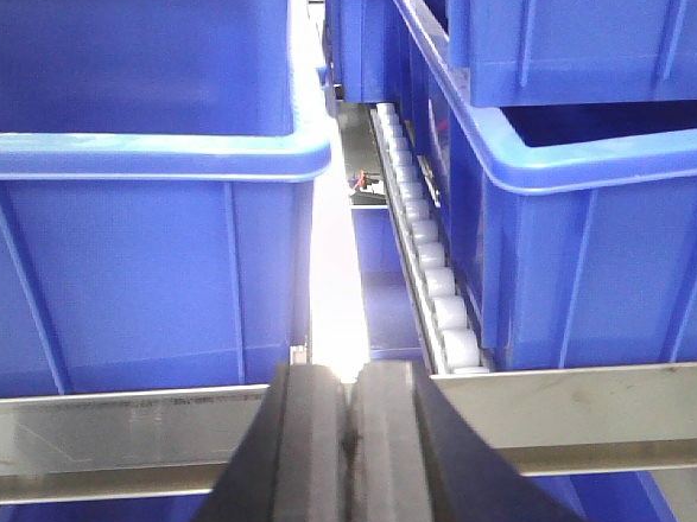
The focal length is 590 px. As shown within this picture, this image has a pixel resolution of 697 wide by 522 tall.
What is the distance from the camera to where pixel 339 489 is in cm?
8.2

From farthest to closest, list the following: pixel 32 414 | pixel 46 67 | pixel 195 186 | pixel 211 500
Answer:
pixel 46 67, pixel 32 414, pixel 195 186, pixel 211 500

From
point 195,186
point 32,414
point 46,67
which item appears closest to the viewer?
point 195,186

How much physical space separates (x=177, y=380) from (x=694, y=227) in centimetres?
29.1

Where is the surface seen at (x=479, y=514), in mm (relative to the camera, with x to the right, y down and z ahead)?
(16, 30, 71)

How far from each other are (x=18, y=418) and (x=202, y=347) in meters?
0.113

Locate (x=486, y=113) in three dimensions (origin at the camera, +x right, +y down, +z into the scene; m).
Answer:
(0.074, -0.080, 0.316)

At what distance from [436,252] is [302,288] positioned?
19.1 cm

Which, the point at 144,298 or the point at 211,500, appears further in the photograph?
the point at 144,298

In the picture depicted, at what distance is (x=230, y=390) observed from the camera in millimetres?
342

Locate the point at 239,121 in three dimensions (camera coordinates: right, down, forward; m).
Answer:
(-0.107, -0.137, 0.571)

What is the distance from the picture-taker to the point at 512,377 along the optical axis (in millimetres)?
352

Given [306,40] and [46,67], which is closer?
[306,40]

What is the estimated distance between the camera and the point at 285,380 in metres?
0.104

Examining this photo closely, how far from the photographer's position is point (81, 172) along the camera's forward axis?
24.9 centimetres

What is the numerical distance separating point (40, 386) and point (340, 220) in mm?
307

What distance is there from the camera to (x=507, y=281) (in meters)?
0.331

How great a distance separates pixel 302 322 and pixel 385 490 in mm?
263

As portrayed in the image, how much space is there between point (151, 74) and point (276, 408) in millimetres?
513

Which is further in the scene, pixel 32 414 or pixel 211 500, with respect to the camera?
pixel 32 414

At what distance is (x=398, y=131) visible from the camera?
0.687 metres

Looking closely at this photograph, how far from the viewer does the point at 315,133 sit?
0.269 meters

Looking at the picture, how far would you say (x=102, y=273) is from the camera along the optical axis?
11.58 inches
